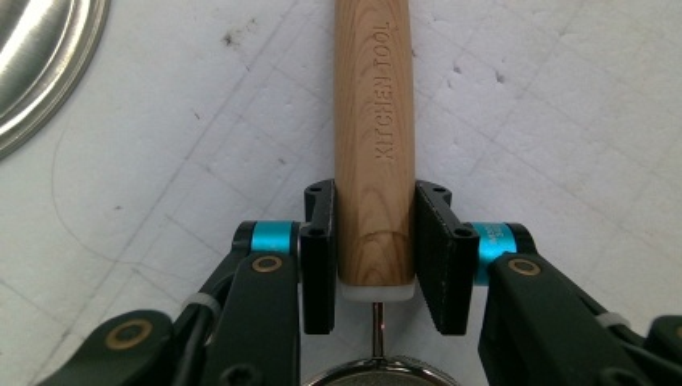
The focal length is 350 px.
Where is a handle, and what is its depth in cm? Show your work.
Position in the image: (372, 52)
Edge pixels: (336, 151), (414, 151)
Span in the image = 414 − 336 = 78 px
Physical span ≈ 2.0 cm
Distance from the camera = focal length × physical span / span in the image = 350 × 2.0 / 78 = 9.0 cm
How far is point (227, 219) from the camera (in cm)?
11.2
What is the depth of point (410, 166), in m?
0.089
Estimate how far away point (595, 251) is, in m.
0.110
